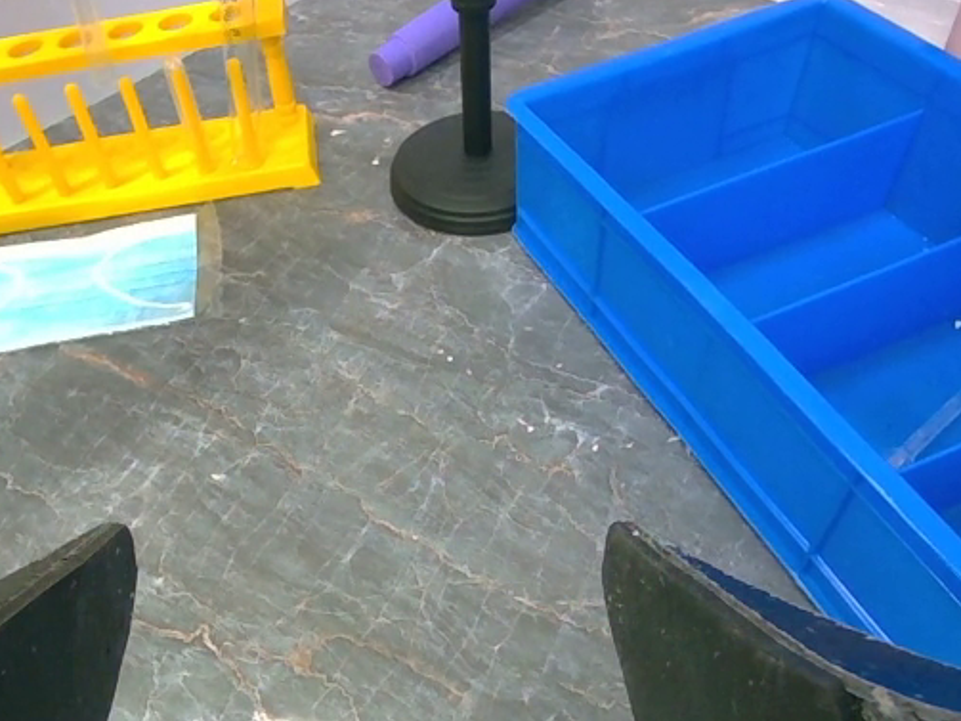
For the fingertips to be even with the light-blue paper mask, the arm must advance three hundred three millimetres.
Ignoring sideways offset, the yellow holed tube rack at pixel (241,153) is ahead of the fingertips along the approach axis by four hundred one millimetres.
Measured sideways from the fingers, the position of the light-blue paper mask is two hundred sixteen millimetres to the left.
